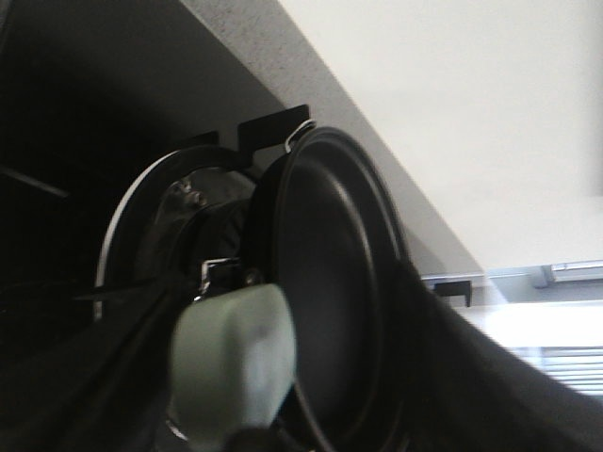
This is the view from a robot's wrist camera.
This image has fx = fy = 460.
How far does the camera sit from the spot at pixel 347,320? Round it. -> ~26 centimetres
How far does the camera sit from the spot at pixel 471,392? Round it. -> ~8 centimetres
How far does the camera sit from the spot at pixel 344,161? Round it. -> ~26 centimetres
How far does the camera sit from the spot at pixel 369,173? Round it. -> ~27 centimetres
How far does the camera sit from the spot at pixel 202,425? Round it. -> ~9 centimetres
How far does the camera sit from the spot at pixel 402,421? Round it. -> ~25 centimetres
